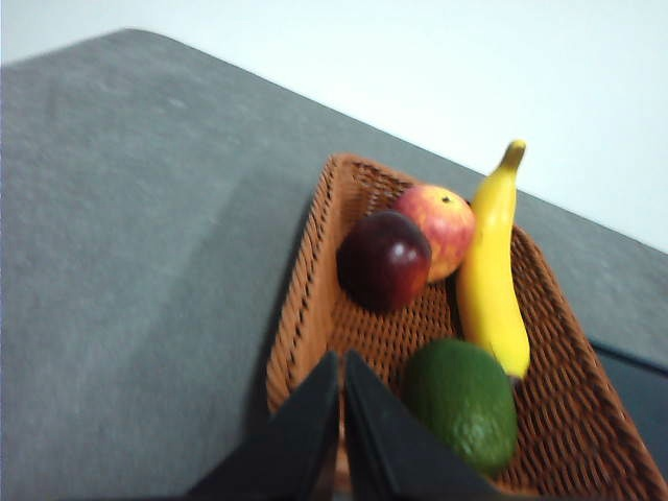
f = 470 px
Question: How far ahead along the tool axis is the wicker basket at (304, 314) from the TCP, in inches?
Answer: The wicker basket at (304, 314) is 3.5 in ahead.

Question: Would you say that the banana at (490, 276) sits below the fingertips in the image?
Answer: No.

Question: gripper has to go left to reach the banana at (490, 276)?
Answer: no

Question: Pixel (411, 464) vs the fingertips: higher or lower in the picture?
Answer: In the picture, pixel (411, 464) appears lower than the fingertips.

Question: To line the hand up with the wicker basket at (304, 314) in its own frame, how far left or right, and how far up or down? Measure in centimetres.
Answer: It's 1.8 cm left and 3.3 cm down.

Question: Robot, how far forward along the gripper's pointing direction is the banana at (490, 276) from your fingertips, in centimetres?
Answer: 21.7 cm.

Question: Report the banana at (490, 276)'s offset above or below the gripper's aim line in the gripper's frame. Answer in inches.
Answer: The gripper should go 2.7 in down.

